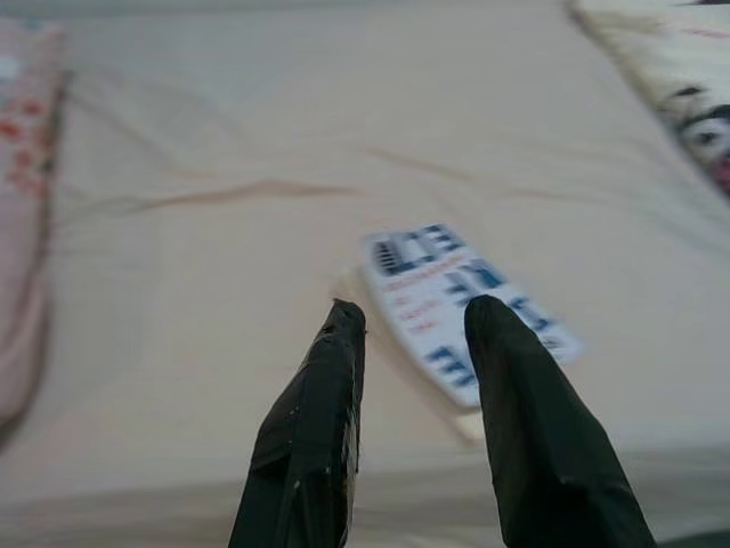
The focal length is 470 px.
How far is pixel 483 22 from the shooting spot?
82.7 centimetres

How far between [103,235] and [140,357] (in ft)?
0.579

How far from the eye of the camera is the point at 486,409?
0.293ft

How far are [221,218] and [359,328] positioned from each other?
47.9cm

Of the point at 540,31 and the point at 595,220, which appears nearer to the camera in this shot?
the point at 595,220

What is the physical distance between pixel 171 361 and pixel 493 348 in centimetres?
40.3

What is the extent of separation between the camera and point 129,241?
517mm

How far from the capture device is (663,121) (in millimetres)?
617

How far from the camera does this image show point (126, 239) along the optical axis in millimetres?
520

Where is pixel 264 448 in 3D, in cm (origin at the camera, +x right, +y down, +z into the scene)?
(-1.5, 2.4, 6.7)

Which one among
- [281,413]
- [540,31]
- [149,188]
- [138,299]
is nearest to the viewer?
[281,413]

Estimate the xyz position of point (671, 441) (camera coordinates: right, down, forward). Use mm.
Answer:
(247, 133, 382)

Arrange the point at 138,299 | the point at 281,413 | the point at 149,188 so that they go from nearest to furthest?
the point at 281,413, the point at 138,299, the point at 149,188

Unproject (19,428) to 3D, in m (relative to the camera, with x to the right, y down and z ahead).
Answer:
(-0.298, 0.127, 0.396)

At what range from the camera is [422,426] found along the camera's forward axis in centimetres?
39.0

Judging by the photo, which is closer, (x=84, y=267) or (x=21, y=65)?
(x=84, y=267)

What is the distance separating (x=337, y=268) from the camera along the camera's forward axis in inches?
19.21

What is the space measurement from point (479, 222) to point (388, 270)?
14.9 cm

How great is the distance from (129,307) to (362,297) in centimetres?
23.3

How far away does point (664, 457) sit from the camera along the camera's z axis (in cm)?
38.2

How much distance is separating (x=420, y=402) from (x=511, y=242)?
208mm

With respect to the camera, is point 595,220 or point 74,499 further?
point 595,220

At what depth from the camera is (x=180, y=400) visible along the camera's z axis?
0.408 meters
